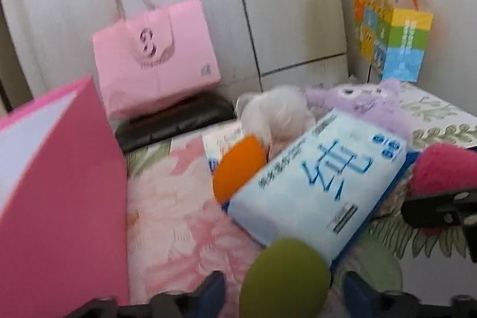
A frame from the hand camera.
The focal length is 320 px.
Is the green egg-shaped sponge at pixel column 283, row 293 nearer to the camera than the orange sponge at pixel column 246, row 158, or the other way round?
=> The green egg-shaped sponge sits closer.
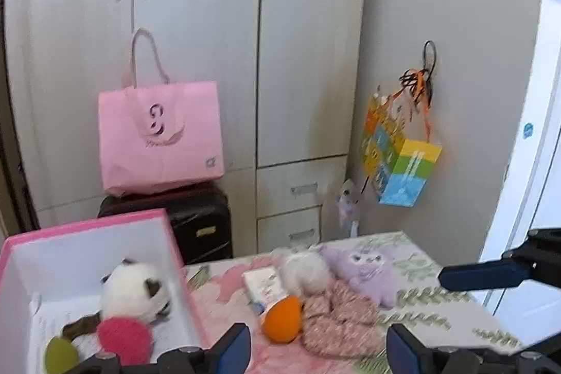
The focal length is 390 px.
Is the pink tote bag at pixel column 160, row 137 nearer to the camera than the purple plush at pixel column 366, row 271, or the other way round?
=> The purple plush sits closer.
